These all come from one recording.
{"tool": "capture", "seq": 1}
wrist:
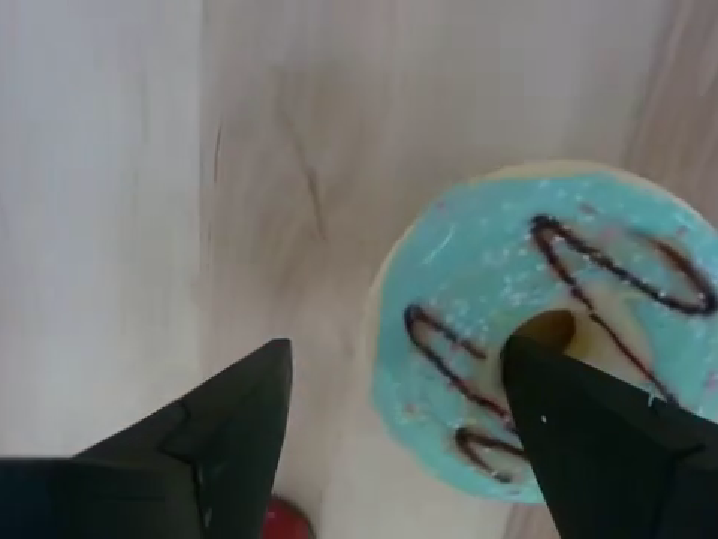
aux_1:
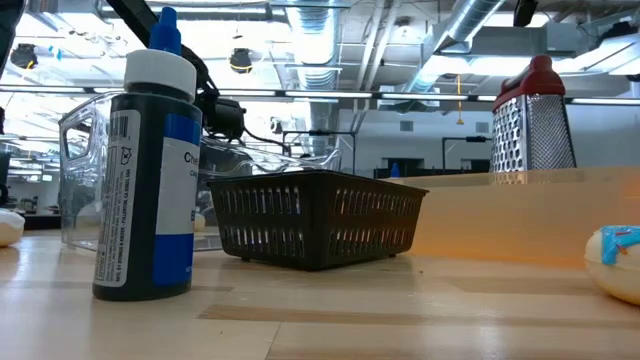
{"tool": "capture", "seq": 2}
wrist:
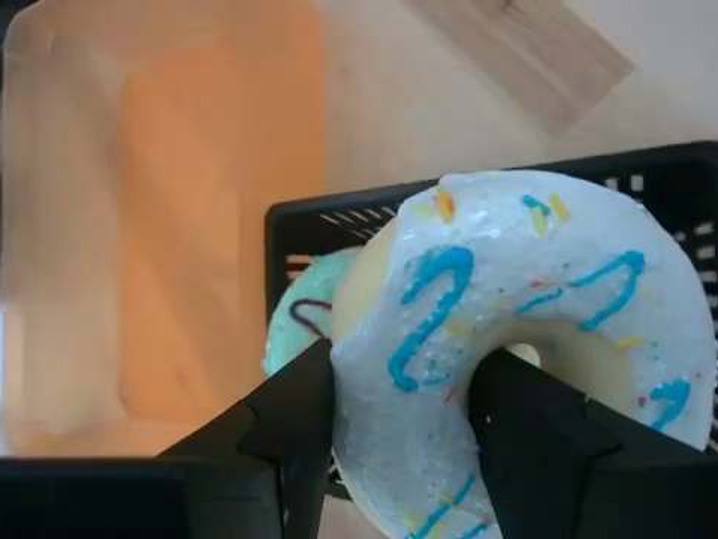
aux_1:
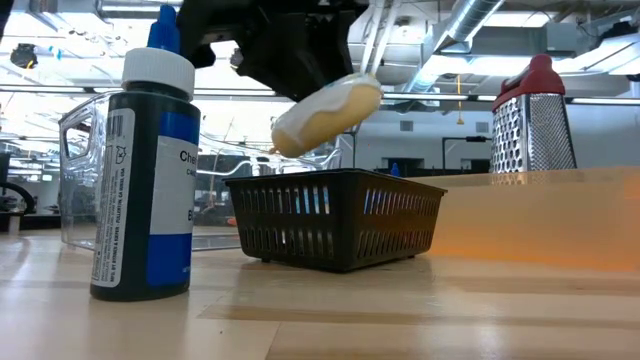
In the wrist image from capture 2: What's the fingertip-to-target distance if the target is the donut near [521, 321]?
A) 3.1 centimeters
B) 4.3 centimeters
A)

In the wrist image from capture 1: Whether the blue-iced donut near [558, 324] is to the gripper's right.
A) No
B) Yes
B)

